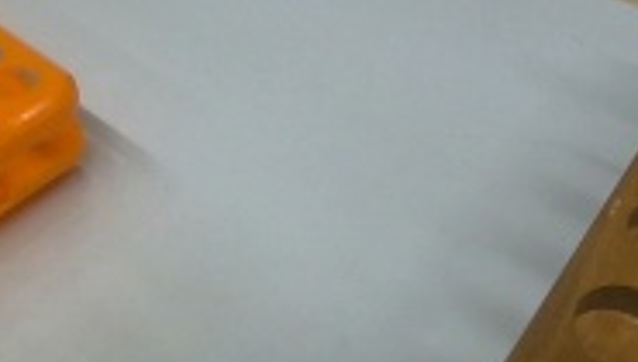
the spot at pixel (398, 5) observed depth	38.1 cm
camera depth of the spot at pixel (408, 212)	28.7 cm
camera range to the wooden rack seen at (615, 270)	16.4 cm
